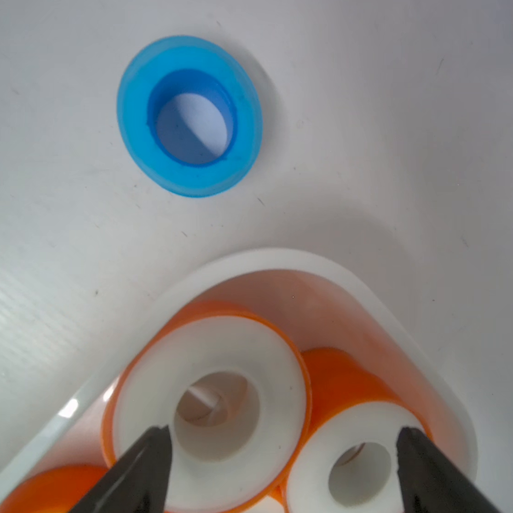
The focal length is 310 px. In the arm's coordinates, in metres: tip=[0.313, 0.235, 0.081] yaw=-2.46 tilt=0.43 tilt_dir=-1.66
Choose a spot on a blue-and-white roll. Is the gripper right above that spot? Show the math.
Blue-and-white roll: pixel (190, 116)
Where the gripper would land: (262, 406)
Offset right in the image ≈ -0.021 m
Offset up in the image ≈ 0.106 m
Image right, in the arm's axes = (cos(yaw), sin(yaw)) = (cos(-2.46), sin(-2.46)) = (-0.777, -0.630)
Image up, in the arm's axes = (-sin(yaw), cos(yaw)) = (0.630, -0.777)
Move = offset right * image right + offset up * image up = -0.021 * (-0.777, -0.630) + 0.106 * (0.630, -0.777) = (0.083, -0.069) m
New position = tip + move = (0.313, 0.235) + (0.083, -0.069) = (0.396, 0.166) m
Distance to move = sqrt(0.083^2 + (-0.069)^2) = 0.108 m
Lined up (within 0.02 m)? 0.108 >= 0.02, so no
